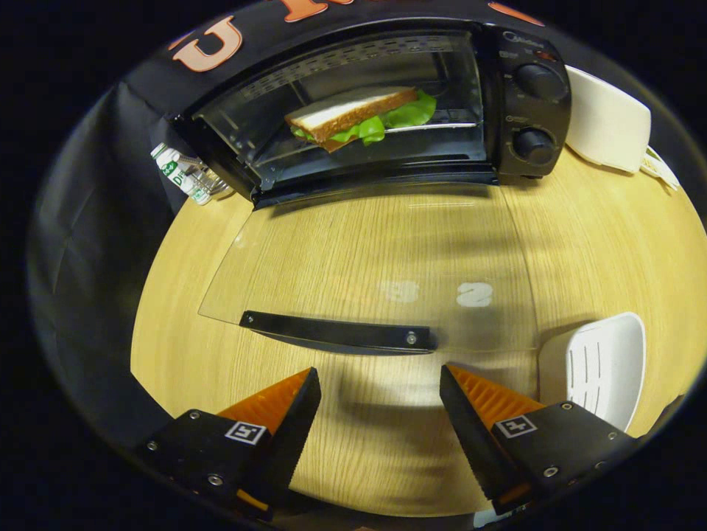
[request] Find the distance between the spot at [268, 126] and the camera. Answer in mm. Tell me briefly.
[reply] About 249 millimeters from the camera.
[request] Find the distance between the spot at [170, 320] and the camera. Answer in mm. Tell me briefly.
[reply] About 291 millimeters from the camera.
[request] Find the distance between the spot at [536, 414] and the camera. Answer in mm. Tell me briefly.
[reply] About 56 millimeters from the camera.
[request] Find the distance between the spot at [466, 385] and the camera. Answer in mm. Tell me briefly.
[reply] About 105 millimeters from the camera.
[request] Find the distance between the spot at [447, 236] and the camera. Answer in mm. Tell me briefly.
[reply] About 183 millimeters from the camera.
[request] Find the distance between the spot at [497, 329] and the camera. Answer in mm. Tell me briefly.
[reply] About 138 millimeters from the camera.
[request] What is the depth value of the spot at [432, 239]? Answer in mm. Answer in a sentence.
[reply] I'd estimate 187 millimeters.
